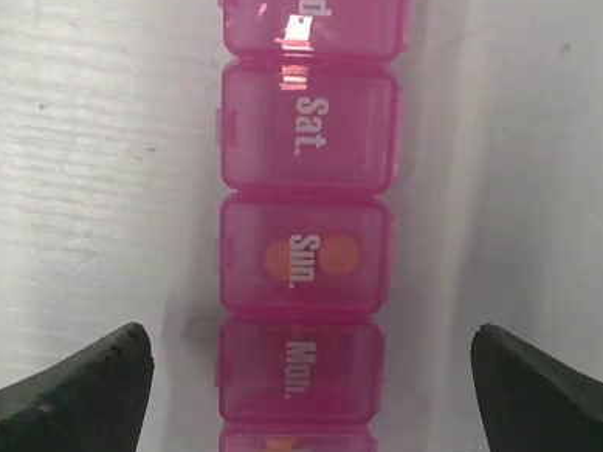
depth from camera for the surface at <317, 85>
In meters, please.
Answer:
0.132 meters
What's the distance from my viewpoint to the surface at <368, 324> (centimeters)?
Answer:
14.1 centimeters
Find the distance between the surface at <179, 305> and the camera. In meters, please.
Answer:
0.162 meters
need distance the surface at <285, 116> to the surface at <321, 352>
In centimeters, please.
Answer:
5.5 centimeters
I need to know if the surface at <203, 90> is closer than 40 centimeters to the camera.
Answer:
yes
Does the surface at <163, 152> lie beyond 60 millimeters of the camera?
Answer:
yes
